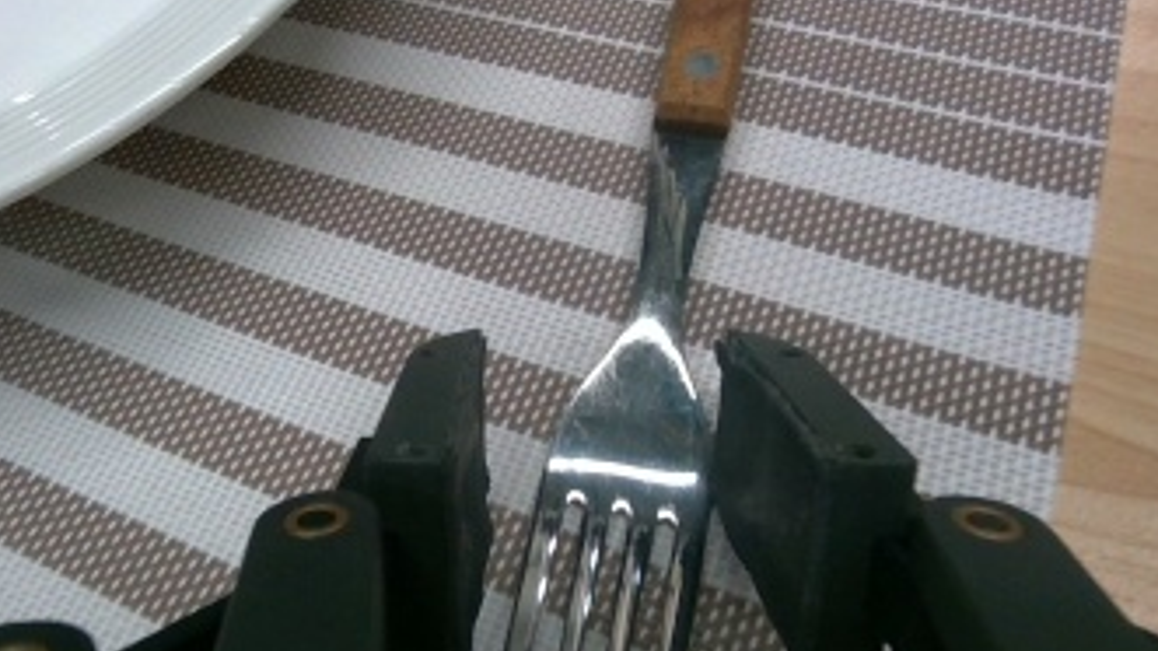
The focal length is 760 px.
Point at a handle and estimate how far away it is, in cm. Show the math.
Position in the image: (711, 43)
Edge pixels: (673, 24), (745, 38)
Apparent size = sqrt((745 - 673)^2 + (38 - 24)^2) = 73 px
True size: about 1.3 cm
Distance from the camera = focal length * true size / apparent size = 760 * 1.3 / 73 = 13.5 cm
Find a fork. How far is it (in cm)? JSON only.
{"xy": [627, 453], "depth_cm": 9.5}
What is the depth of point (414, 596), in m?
0.07
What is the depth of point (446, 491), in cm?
6.9
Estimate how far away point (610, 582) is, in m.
0.09
